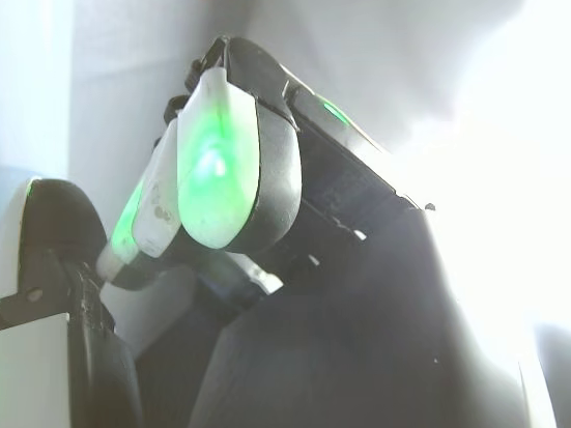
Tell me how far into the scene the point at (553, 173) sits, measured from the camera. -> About 349 mm.
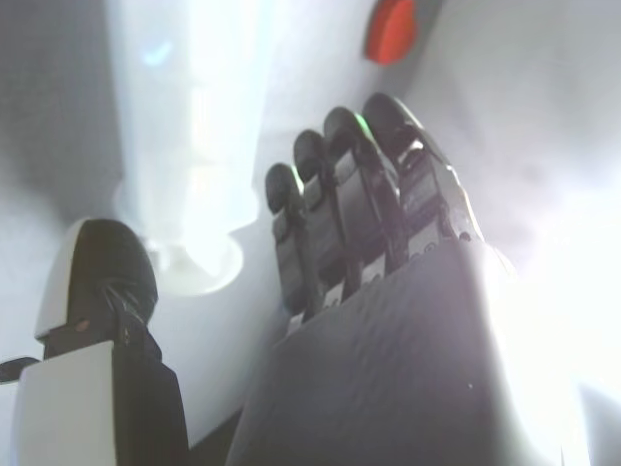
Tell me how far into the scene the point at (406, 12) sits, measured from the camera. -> About 292 mm.
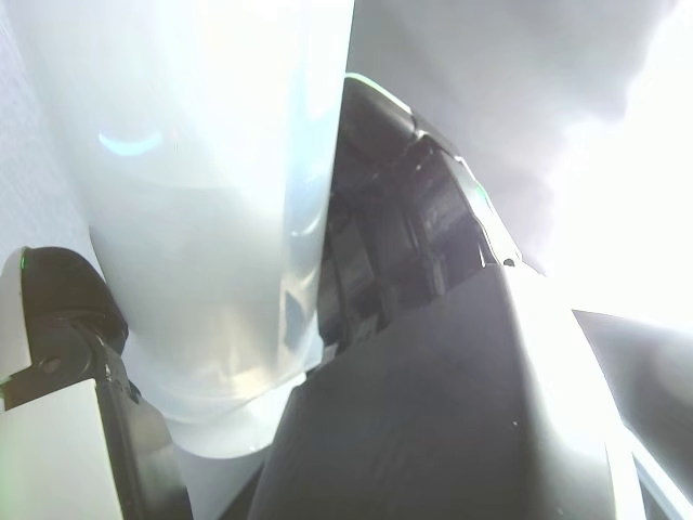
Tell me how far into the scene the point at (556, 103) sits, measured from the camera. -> About 302 mm.
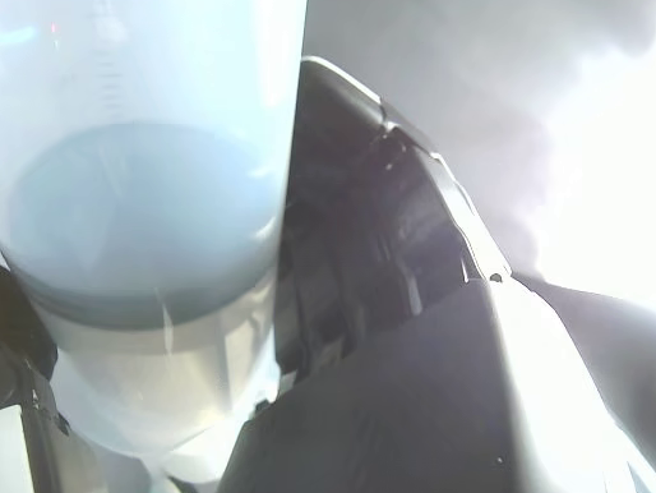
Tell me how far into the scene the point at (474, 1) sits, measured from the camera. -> About 306 mm.
